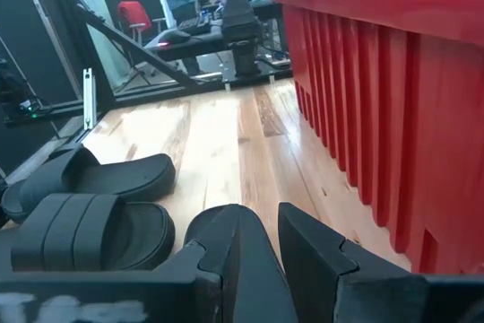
Prompt: Whether the bin located at x=405, y=64 is to the gripper's right. Write 1 for yes and 0 for no.
Response: 1

Prompt: What's the range from the camera to the strap located at x=53, y=178 in inches? Tell me briefly.
Response: Looks like 13.8 inches.

Prompt: What's the forward offset of the bin located at x=405, y=64 from the fingertips along the tool axis in inches? Tell me briefly.
Response: The bin located at x=405, y=64: 2.5 inches.

Prompt: Estimate the left/right move needed to align the gripper with the strap located at x=53, y=178. (in inches) Tell me briefly.
Response: 9.0 inches to the left.

